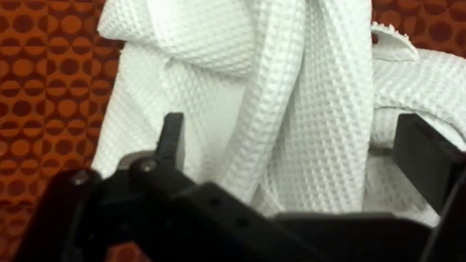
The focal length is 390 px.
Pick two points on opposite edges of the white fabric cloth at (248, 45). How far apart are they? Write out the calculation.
Real size ~ 20.5 cm
Opposite edges: (108, 38), (455, 56)
Apparent size = sqrt((455 - 108)**2 + (56 - 38)**2) = 347 px
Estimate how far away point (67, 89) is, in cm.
27.2
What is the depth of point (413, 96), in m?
0.199
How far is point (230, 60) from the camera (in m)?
0.211
